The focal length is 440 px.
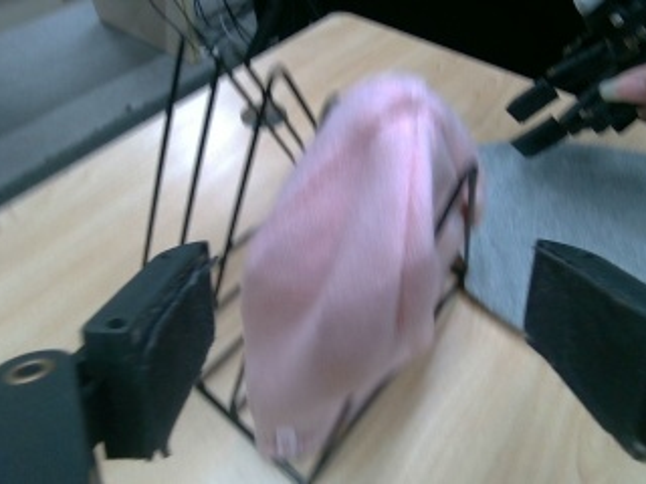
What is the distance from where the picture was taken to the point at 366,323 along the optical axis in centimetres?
15.0

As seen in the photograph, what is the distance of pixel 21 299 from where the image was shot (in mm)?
321

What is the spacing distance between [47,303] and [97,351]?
1.008 ft

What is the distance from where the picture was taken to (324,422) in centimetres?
22.4

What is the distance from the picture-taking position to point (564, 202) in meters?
0.390

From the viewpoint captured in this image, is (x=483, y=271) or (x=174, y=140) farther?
(x=174, y=140)

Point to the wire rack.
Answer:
(196, 172)

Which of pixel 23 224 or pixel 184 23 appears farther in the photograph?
pixel 184 23

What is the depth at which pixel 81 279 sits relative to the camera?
332mm

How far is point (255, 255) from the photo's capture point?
165 millimetres

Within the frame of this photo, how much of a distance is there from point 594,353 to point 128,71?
1.780 m

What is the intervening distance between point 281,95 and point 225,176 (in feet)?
0.457

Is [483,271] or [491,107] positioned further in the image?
[491,107]

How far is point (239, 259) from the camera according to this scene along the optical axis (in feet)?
1.144

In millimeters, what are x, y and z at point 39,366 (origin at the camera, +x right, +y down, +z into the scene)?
(-40, 18, 62)

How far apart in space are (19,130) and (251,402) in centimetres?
151.1

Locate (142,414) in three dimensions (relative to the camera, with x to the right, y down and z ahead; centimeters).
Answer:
(-2.8, 2.6, 6.7)

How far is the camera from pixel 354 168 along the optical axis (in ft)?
0.494
